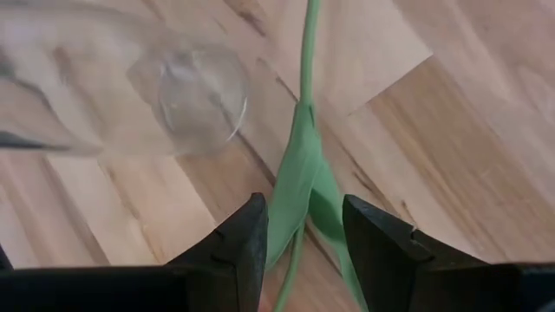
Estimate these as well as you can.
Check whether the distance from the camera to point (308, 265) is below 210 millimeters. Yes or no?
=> yes
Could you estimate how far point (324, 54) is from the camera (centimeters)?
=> 13.0 centimeters
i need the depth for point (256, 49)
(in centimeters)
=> 14.0 centimeters
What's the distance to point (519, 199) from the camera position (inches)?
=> 4.3 inches
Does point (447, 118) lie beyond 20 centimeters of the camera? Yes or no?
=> no
